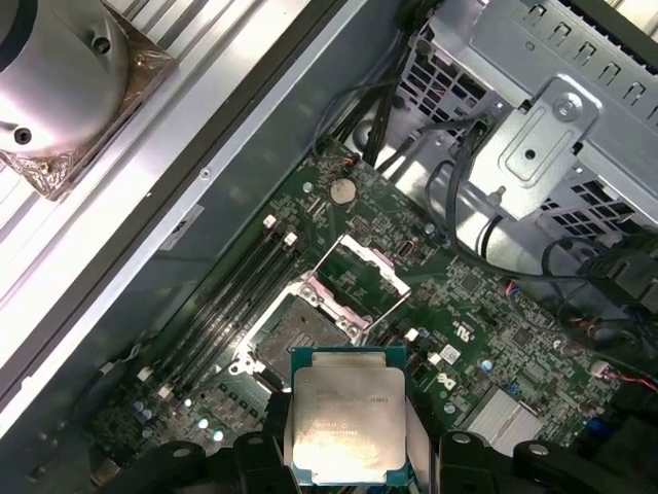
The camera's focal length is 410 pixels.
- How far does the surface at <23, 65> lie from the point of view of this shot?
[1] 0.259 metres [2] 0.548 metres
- 1
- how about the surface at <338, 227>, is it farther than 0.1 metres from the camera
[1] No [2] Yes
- 2
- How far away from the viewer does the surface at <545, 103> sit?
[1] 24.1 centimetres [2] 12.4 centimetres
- 1
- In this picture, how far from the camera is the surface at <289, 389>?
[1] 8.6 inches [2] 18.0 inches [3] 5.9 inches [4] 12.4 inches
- 4
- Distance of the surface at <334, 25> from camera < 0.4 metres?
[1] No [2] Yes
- 2
